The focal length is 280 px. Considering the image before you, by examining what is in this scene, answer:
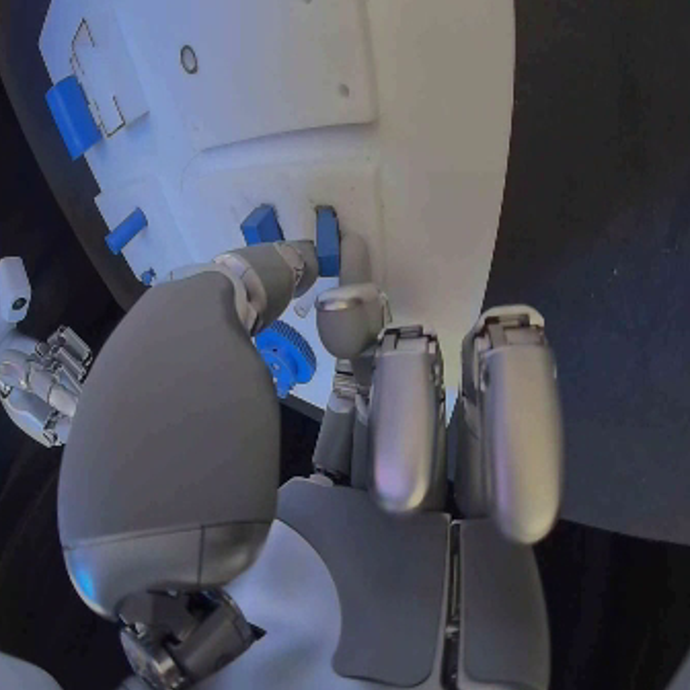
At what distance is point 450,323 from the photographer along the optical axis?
0.499 ft

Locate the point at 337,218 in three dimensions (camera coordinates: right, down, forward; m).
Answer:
(-0.003, -0.048, 0.129)

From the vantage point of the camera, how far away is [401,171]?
0.352ft

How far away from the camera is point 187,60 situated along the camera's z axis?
94 millimetres

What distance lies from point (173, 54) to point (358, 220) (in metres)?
0.120

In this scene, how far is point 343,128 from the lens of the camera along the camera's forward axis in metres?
0.103

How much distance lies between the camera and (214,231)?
17.5 cm

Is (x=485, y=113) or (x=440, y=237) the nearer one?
(x=485, y=113)

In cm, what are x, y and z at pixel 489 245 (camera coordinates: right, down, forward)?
(6.4, -3.4, 11.3)

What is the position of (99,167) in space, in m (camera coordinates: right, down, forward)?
(-0.244, -0.144, 0.188)

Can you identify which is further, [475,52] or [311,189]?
[311,189]

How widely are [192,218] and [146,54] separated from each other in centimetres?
10.1

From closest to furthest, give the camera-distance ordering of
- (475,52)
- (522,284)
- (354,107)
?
(475,52), (354,107), (522,284)

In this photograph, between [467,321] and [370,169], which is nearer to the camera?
[370,169]

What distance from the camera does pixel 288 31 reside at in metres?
0.078

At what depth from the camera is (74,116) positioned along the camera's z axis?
0.124 m

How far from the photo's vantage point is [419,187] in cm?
10.9

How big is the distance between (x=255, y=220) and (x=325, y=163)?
0.043 meters

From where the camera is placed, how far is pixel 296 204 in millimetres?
132

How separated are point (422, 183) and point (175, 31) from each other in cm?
13.4

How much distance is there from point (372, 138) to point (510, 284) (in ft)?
0.270

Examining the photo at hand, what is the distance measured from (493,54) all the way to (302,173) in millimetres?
90

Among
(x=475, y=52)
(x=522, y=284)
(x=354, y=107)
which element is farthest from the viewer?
(x=522, y=284)
